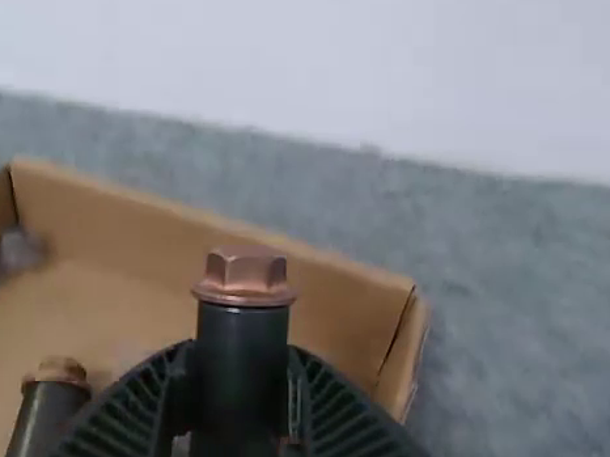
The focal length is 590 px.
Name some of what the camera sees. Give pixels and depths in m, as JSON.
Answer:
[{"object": "pale wall", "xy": [372, 25], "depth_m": 0.307}]

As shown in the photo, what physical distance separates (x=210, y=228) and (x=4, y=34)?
22.1cm

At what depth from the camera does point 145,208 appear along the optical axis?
209mm

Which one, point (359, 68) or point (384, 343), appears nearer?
point (384, 343)

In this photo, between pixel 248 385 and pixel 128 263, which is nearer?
pixel 248 385

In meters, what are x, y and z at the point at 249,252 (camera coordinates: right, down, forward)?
(-0.011, 0.005, 0.113)

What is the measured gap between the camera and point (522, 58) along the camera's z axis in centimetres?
30.8

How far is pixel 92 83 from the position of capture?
34.9cm

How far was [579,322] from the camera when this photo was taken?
0.824 feet

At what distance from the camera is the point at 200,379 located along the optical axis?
111mm

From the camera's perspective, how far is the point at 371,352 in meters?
0.212

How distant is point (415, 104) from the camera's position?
332mm

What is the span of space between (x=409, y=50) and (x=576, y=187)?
12.1 cm

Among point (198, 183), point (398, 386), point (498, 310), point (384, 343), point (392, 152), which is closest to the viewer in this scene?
point (398, 386)

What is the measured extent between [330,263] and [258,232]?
0.092ft

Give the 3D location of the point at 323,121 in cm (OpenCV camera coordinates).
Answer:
(1.1, -6.2, 34.5)

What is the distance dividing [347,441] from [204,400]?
0.031 m

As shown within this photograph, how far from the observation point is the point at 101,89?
0.351 meters
